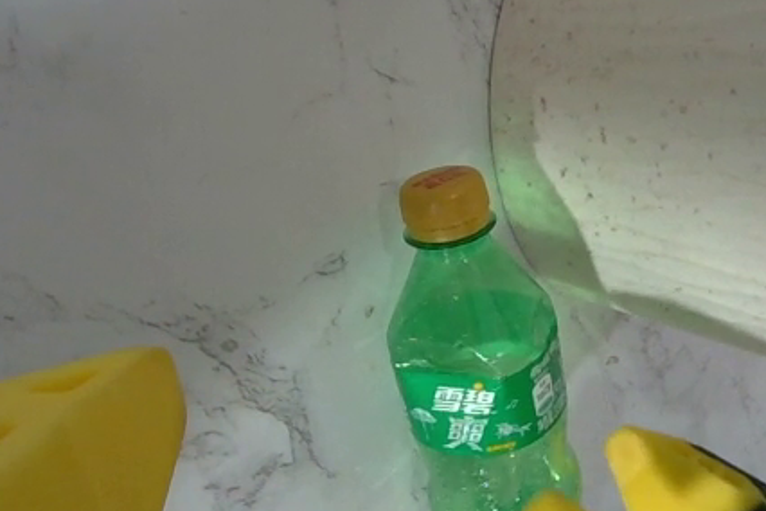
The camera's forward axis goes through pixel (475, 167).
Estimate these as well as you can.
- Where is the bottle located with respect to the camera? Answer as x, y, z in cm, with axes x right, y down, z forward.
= (-0.1, 5.5, 23.4)
